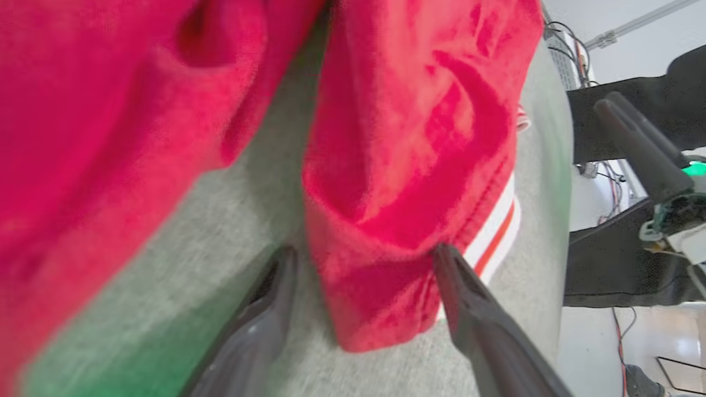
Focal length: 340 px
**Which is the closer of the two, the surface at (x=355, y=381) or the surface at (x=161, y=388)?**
The surface at (x=161, y=388)

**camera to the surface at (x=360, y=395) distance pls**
About 10.8 centimeters

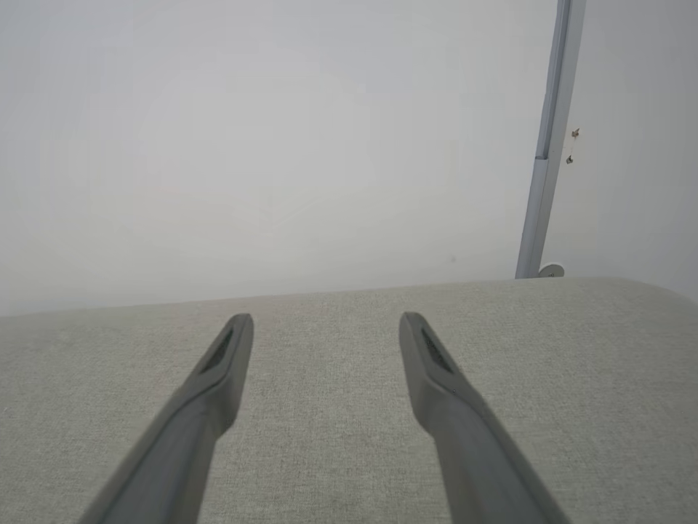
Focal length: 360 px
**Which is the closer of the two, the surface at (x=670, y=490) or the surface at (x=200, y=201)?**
The surface at (x=670, y=490)

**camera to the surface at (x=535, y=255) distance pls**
About 60.3 centimeters

